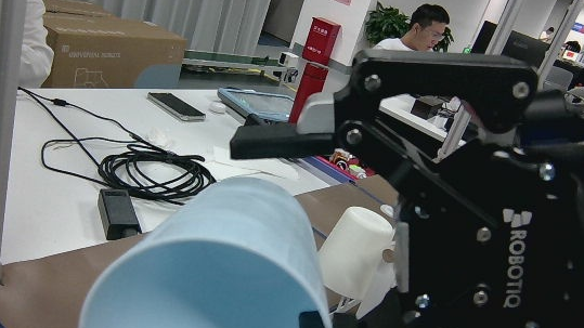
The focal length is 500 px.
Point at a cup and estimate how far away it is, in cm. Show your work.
Pixel: (350, 253)
Edge pixels: (333, 290), (372, 211)
Span in pixels = √((372 - 333)² + (290 - 211)²) = 88 px
Physical span ≈ 9.7 cm
Distance from the camera = focal length · physical span / span in pixels = 500 · 9.7 / 88 = 55.1 cm
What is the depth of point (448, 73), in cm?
16.3
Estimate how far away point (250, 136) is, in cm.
17.6
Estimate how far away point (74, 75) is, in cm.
275.4
